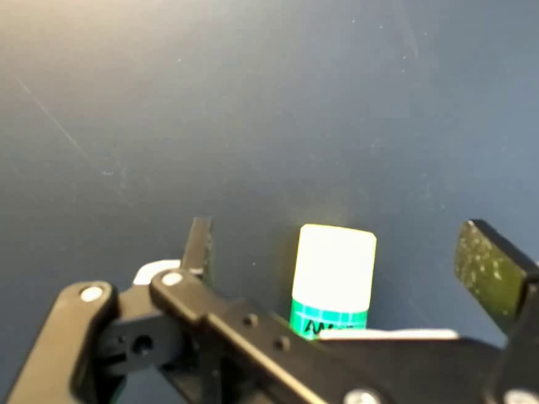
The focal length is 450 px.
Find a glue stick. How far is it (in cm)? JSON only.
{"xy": [335, 261], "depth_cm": 17.5}
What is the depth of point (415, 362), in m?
0.089
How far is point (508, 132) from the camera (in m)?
0.207
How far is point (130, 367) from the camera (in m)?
0.115
